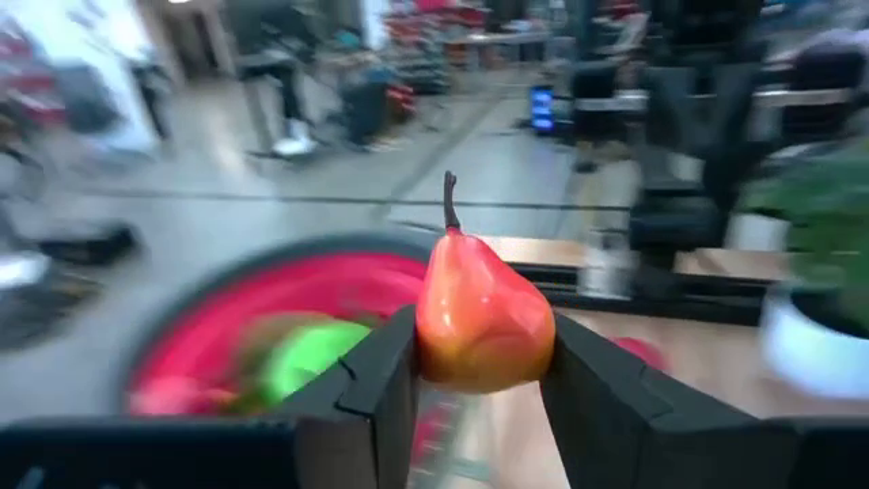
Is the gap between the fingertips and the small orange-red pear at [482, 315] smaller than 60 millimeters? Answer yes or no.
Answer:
Yes
